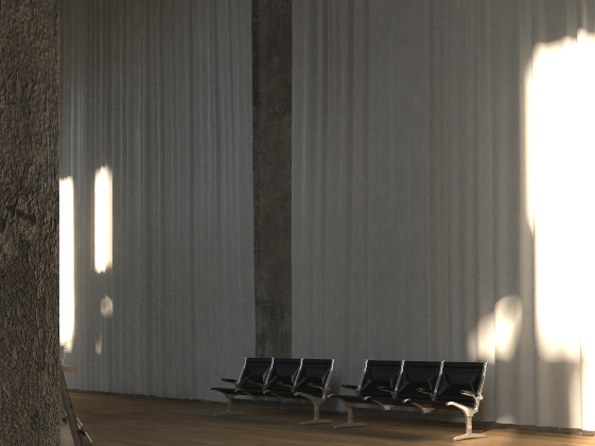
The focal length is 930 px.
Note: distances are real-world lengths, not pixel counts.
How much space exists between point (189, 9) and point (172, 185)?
298 centimetres

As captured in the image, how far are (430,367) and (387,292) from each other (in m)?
1.80

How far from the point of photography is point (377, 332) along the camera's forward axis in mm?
12509

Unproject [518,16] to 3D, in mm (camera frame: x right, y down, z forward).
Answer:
(2547, -2370, 11247)

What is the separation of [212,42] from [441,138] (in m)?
5.30

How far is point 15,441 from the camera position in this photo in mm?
1177

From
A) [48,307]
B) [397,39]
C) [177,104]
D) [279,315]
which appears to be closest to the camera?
[48,307]

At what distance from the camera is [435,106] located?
12141 mm

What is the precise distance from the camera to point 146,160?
16.9m

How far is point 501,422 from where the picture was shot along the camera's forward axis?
1087cm

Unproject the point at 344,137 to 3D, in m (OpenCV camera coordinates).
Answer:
(0.64, -1.18, 13.18)

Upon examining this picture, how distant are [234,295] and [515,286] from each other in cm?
528

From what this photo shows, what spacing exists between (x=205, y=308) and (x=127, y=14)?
601 centimetres

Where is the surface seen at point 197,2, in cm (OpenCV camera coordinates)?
(-169, -368, 1612)

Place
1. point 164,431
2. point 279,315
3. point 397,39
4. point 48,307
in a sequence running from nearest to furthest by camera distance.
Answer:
point 48,307
point 164,431
point 397,39
point 279,315

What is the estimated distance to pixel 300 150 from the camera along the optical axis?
548 inches

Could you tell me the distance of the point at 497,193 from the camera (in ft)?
36.8

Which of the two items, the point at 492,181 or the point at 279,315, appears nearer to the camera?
the point at 492,181

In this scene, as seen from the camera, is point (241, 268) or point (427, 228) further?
point (241, 268)

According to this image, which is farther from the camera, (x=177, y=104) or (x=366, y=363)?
(x=177, y=104)

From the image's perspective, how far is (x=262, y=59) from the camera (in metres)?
15.0

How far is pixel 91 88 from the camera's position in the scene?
18571 mm

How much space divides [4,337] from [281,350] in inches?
516
